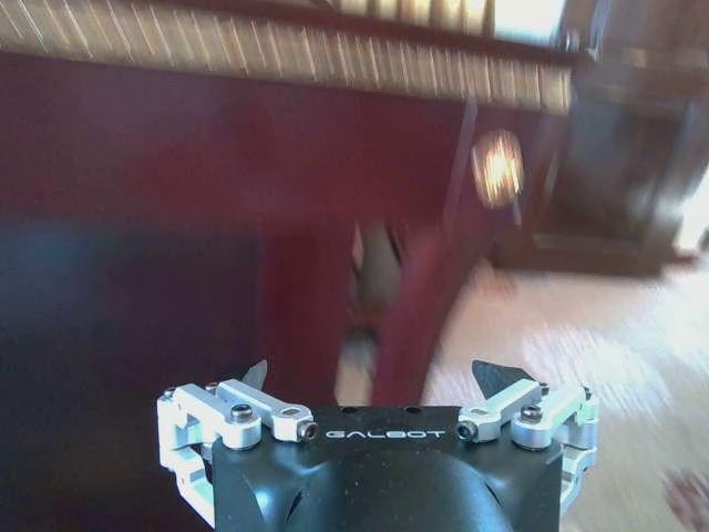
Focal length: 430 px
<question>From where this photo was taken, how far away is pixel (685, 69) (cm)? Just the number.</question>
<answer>153.9</answer>
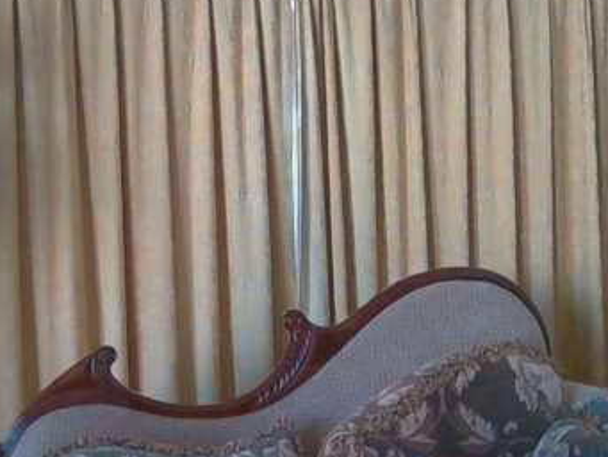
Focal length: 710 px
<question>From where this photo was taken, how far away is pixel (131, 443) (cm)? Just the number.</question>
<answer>171.5</answer>
